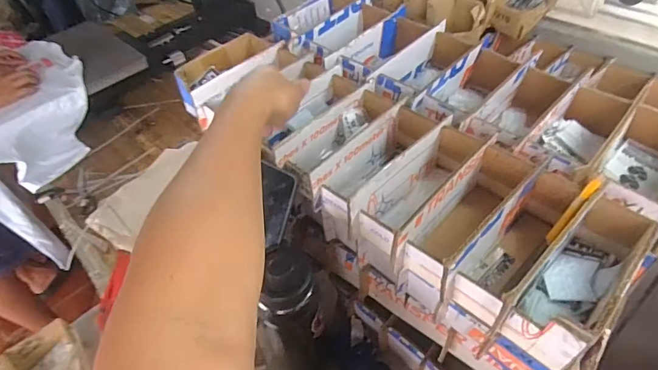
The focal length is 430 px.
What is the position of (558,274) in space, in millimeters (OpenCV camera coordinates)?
(230, 90, 433)

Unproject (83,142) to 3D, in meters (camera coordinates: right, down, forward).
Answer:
(-0.646, -0.113, 1.135)

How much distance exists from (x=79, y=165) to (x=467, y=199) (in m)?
0.96

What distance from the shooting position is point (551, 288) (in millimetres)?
416

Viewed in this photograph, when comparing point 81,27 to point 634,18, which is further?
point 81,27

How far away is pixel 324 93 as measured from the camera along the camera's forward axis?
620 millimetres

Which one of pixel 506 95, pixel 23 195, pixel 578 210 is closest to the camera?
pixel 578 210

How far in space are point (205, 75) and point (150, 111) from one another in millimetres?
664

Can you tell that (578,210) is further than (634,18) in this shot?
No

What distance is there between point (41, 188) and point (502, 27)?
104.8 centimetres

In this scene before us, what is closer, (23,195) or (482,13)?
(482,13)

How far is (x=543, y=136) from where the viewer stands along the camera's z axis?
21.49 inches

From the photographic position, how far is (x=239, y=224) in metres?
0.28

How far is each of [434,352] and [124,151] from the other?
0.91m

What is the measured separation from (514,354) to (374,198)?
0.21 meters

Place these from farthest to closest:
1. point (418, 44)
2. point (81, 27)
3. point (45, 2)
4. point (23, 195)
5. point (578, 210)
point (45, 2) → point (81, 27) → point (23, 195) → point (418, 44) → point (578, 210)

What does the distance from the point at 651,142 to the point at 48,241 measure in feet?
4.47

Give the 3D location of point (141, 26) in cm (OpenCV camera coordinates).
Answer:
(-66.9, -56.7, 154.4)

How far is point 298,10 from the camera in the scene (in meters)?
0.77

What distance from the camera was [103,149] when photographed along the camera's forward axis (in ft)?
3.63

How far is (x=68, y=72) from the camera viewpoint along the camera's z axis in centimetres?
110.3

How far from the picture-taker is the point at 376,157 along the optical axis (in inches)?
22.57

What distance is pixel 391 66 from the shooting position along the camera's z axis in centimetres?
64.4
